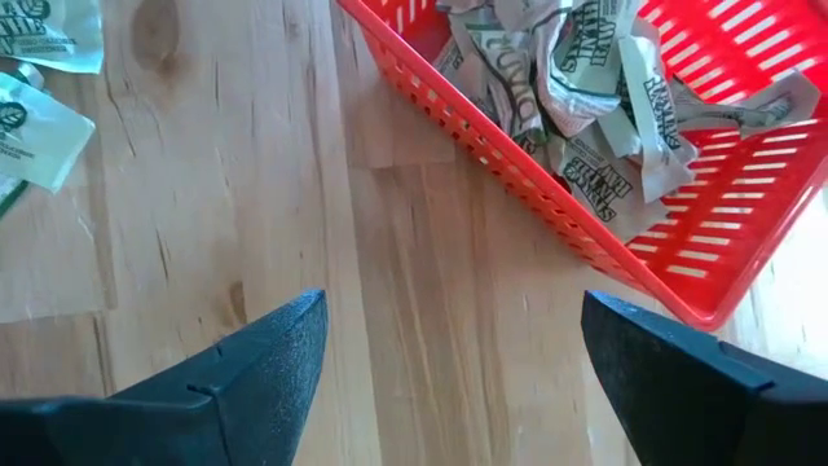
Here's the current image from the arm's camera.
[request] Am I, at my fingertips, closer than 2 in to the crinkled packet at <602, 176>?
A: No
B: Yes
[reply] A: No
[request] For a straight-on approach to the red basket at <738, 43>, what lateral and vertical repositioning does the gripper need first?
A: right by 4.3 in; up by 2.7 in
B: right by 4.3 in; down by 2.7 in
C: left by 4.3 in; up by 2.7 in
D: left by 4.3 in; down by 2.7 in
[reply] A: right by 4.3 in; up by 2.7 in
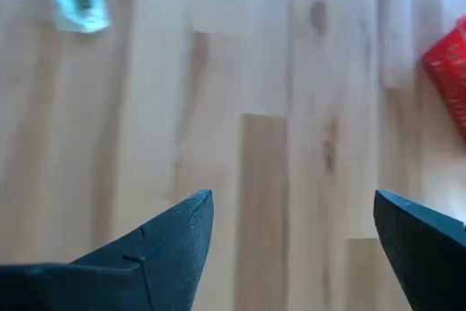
[request] Am I, at my fingertips, closer than 4.4 in to the crinkled packet?
A: No
B: Yes
[reply] A: No
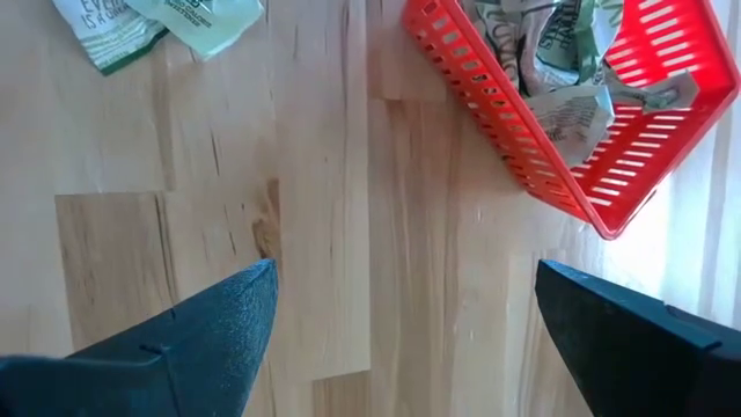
[request] Am I, at my fingertips, closer than 9 in to the crinkled packet at <117, 34>?
A: Yes
B: No
[reply] A: Yes
